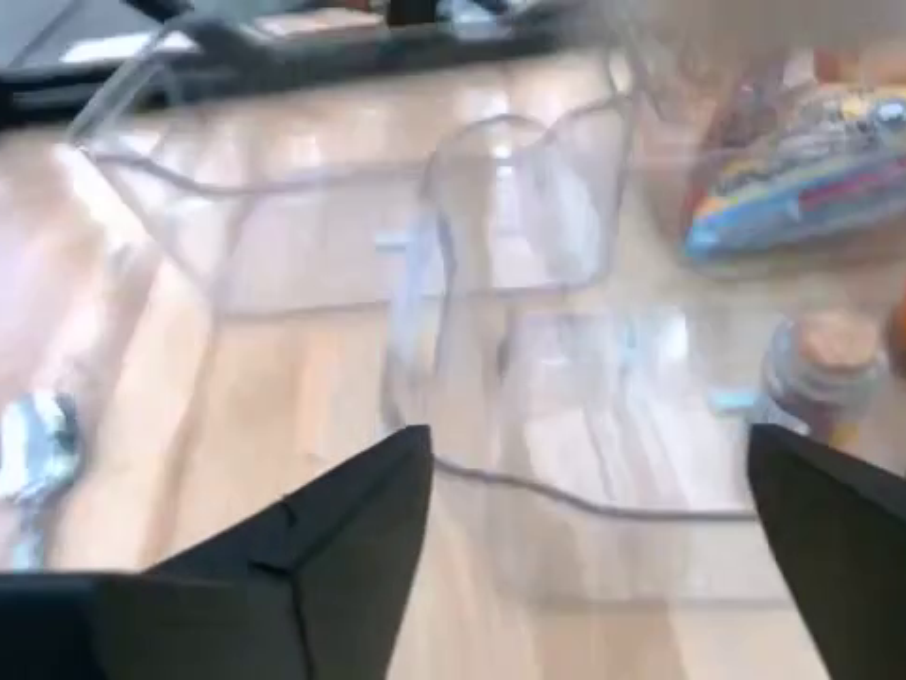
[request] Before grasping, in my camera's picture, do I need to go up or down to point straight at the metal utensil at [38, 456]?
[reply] down
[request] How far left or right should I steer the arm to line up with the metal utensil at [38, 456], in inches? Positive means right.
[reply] -8.9
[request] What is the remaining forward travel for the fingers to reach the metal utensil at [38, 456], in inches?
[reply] 5.2
